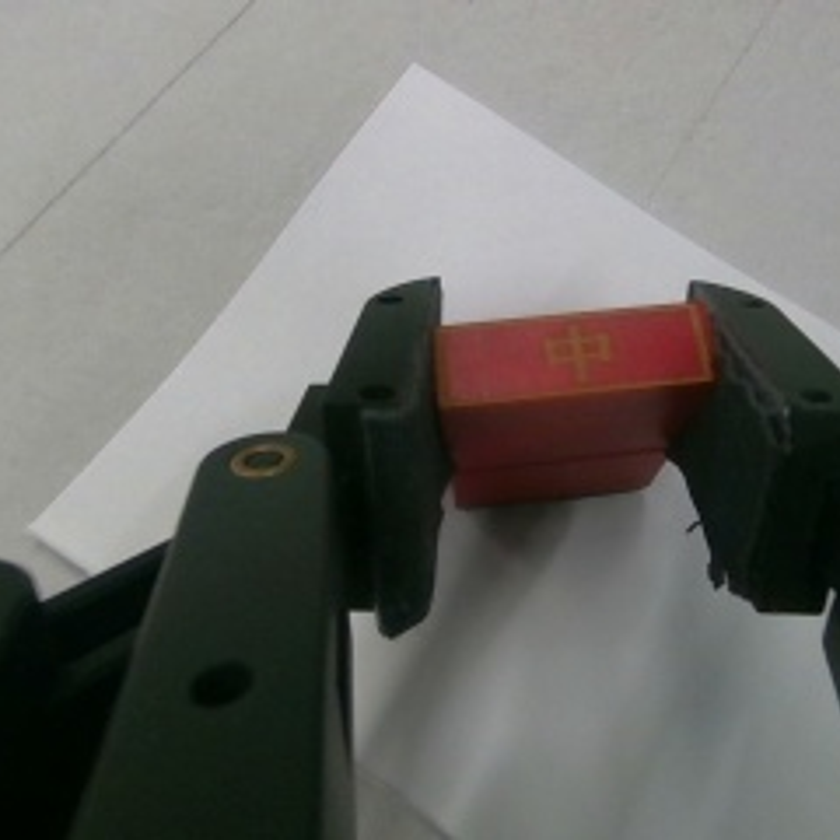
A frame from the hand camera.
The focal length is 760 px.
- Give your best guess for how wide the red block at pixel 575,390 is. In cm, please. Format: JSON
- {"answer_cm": 3.4}
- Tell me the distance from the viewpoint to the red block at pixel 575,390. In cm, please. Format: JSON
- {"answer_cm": 9.5}
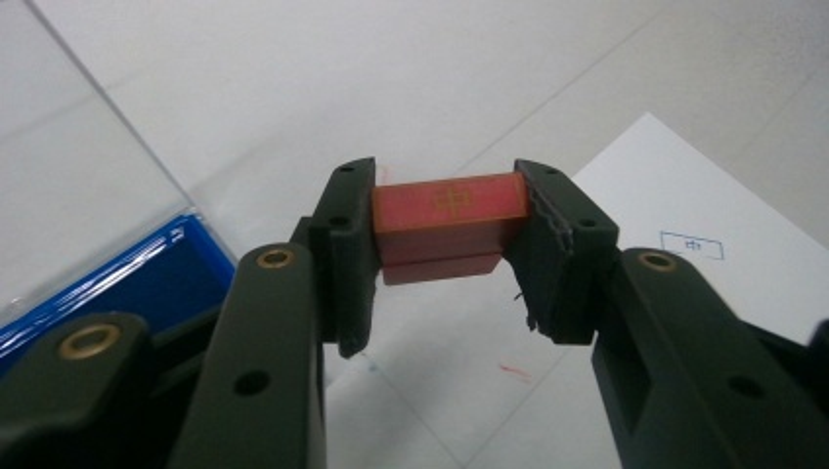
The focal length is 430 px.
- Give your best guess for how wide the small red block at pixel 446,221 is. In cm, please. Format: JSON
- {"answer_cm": 3.5}
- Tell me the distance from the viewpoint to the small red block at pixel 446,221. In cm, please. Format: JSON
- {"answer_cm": 9.7}
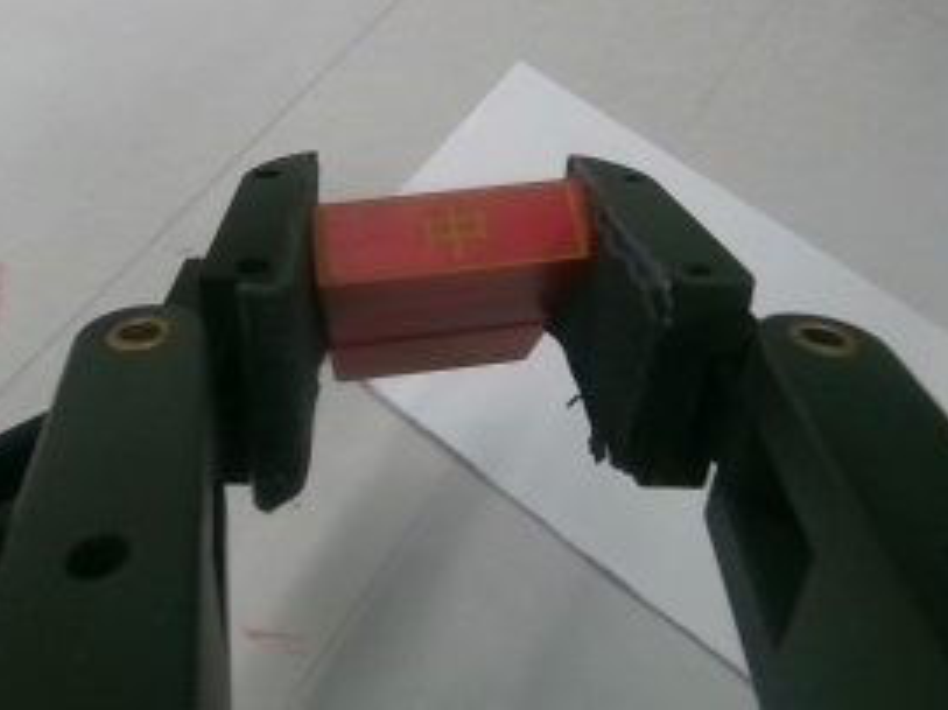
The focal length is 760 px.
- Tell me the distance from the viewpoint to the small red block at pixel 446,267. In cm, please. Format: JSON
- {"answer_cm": 9.6}
